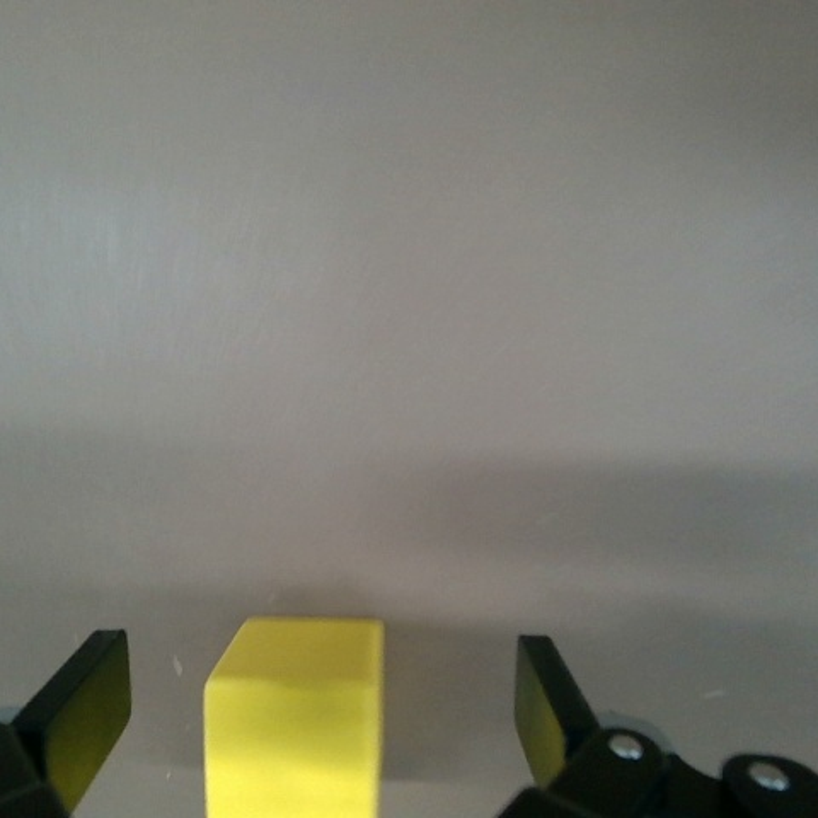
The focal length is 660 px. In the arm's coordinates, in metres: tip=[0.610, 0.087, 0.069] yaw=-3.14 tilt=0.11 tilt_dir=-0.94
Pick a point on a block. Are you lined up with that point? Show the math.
Block: at (297, 716)
Where the gripper would land: (353, 573)
Error right in the image: about -0.012 m
Error up in the image: about -0.026 m
Image right, in the arm's axes = (cos(yaw), sin(yaw)) = (cos(-3.14), sin(-3.14)) = (-1.000, -0.002)
Image up, in the arm's axes = (-sin(yaw), cos(yaw)) = (0.002, -1.000)
Move = error right * image right + error up * image up = -0.012 * (-1.000, -0.002) + (-0.026) * (0.002, -1.000) = (0.012, 0.026) m
Target = tip + move = (0.610, 0.087) + (0.012, 0.026) = (0.622, 0.113) m
Length of the move = sqrt(0.012^2 + 0.026^2) = 0.029 m
Lined up (within 0.02 m)? 0.029 >= 0.02, so no
